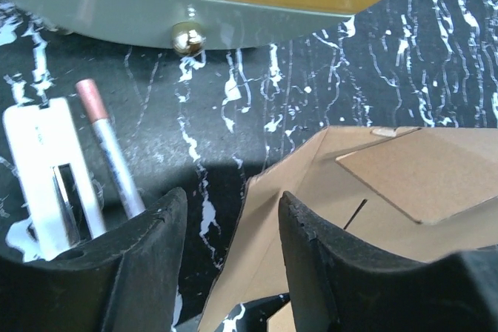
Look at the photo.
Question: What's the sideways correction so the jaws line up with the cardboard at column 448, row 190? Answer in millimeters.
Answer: Best guess: 91 mm right.

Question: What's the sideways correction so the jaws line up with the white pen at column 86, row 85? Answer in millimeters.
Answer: Best guess: 104 mm left.

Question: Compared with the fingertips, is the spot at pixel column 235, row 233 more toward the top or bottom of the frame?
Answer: The spot at pixel column 235, row 233 is closer to the bottom edge than the fingertips.

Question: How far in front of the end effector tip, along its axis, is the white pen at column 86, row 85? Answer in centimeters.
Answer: 10.0 cm forward.

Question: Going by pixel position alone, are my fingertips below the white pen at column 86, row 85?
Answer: Yes.

